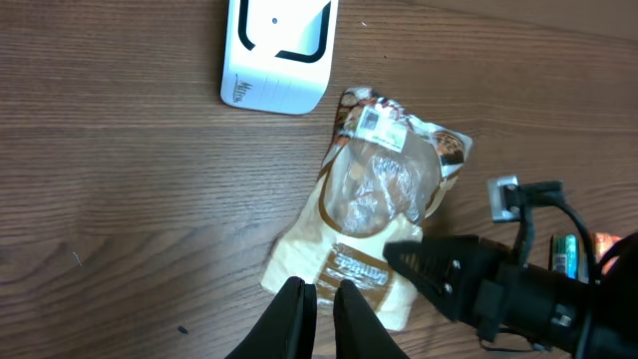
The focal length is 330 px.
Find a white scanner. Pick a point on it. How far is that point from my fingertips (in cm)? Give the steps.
Where the fingertips would meet: pixel (317, 295), depth: about 9.5 cm
White scanner: pixel (280, 31), depth: about 26.0 cm
Ahead = object depth - fingertip depth = 26.0 - 9.5 = 16.5 cm
Right of the fingertips: about -3.1 cm
Down from the fingertips: about -15.4 cm
Straight-line distance = sqrt(ahead^2 + right^2 + down^2) = sqrt(16.5^2 + (-3.1)^2 + (-15.4)^2) = 22.8 cm
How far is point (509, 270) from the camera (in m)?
0.237
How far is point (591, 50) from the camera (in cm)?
53.5
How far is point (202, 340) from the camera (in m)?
0.268
